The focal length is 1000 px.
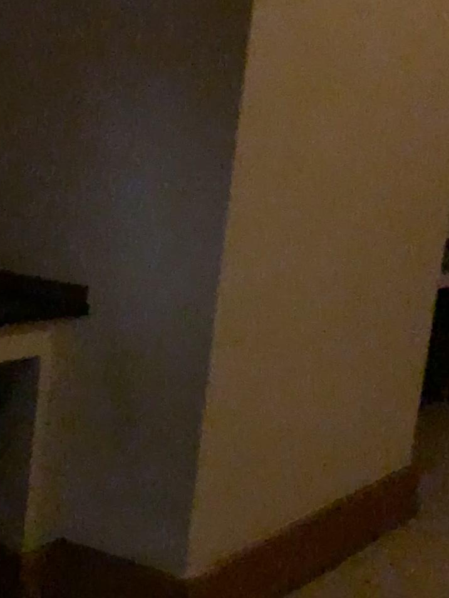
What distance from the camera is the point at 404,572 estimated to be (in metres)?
3.43

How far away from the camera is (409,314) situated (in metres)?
3.74

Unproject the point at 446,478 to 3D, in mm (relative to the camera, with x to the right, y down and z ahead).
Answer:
(984, 799, 4511)

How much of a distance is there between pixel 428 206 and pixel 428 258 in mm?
209

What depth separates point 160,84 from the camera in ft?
8.40

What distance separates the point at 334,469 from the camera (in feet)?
11.3

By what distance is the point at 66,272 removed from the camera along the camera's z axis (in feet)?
8.94

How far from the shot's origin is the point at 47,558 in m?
2.74

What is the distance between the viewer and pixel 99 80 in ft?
8.62

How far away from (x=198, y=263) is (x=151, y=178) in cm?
26

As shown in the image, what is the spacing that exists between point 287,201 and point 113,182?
50cm

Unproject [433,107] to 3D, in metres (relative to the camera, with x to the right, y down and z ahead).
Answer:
(0.75, -0.69, 3.67)

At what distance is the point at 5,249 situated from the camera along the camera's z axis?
2794 mm

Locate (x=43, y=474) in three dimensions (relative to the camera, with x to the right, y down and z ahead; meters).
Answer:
(-0.50, 0.48, 2.70)

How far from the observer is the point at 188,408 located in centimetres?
262
